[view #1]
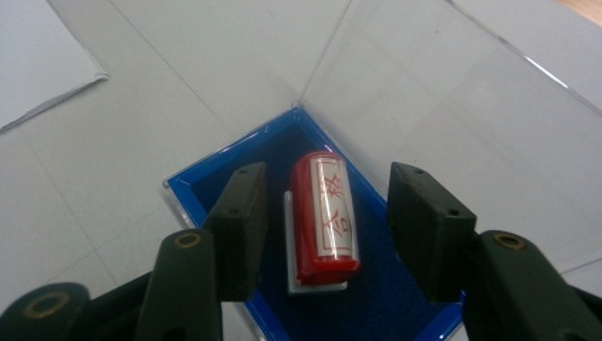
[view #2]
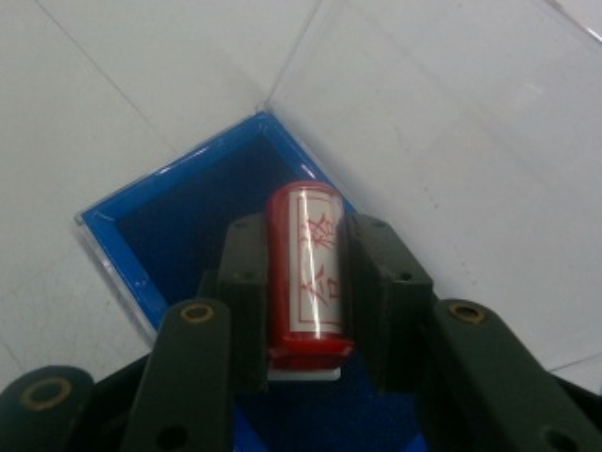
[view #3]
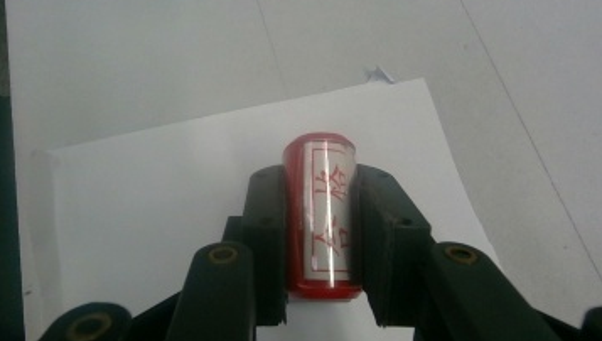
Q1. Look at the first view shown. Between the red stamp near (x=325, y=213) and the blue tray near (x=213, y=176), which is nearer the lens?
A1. the red stamp

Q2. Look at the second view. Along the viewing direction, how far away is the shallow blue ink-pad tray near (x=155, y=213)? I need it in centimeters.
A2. 14.3 cm

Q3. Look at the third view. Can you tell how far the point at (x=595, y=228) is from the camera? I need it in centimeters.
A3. 14.3 cm

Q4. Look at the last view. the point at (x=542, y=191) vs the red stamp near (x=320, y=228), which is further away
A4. the point at (x=542, y=191)

